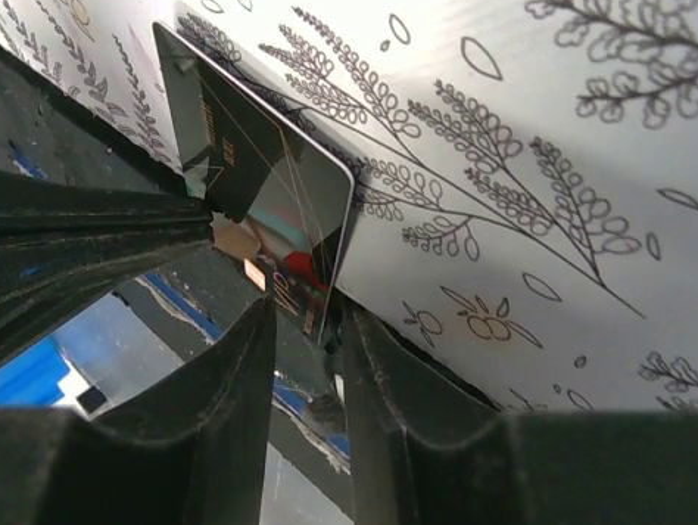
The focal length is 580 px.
From where the picture was taken, pixel 647,99 is about 6.4 cm away.
The real-world distance between pixel 647,99 and pixel 227,30 is approximately 7.5 cm.
From the viewpoint of this photo, pixel 239,339 is 10.8 cm away.
Pixel 504,463 appears at a camera distance of 3.6 cm.
